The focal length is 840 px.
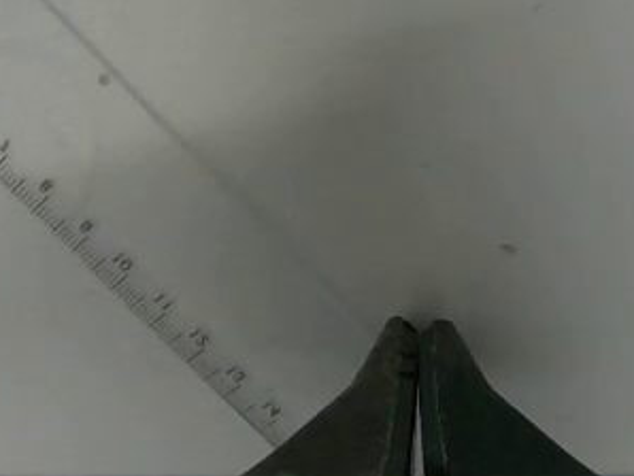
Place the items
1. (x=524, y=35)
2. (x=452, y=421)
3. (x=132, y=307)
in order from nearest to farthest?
(x=452, y=421) → (x=524, y=35) → (x=132, y=307)

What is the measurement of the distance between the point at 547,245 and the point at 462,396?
0.042 metres

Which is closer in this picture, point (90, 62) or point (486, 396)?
point (486, 396)

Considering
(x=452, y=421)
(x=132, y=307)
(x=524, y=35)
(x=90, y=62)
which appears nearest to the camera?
(x=452, y=421)

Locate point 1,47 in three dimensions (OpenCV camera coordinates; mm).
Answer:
(-53, -32, 149)

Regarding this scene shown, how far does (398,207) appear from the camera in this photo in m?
0.140

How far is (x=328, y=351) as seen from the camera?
0.518 feet

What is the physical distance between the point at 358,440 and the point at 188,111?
2.86 inches

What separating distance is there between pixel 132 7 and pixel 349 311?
0.063 meters

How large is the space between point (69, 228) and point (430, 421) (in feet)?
0.293

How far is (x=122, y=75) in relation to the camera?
14.4 cm

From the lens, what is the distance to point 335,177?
141mm

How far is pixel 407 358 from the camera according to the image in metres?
0.124

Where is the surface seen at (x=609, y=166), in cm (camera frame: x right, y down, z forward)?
(4.6, -1.1, 12.6)

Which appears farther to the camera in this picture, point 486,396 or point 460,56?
point 460,56

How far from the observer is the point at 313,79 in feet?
0.441

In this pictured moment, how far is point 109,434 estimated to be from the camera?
0.184 m

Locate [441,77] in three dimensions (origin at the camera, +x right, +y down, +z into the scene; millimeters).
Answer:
(19, -25, 128)

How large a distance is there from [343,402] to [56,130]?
0.079 m

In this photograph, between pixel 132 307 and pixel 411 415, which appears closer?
pixel 411 415

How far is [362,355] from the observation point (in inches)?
6.15

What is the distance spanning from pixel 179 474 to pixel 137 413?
17 millimetres

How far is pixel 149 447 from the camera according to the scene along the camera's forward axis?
7.17 inches
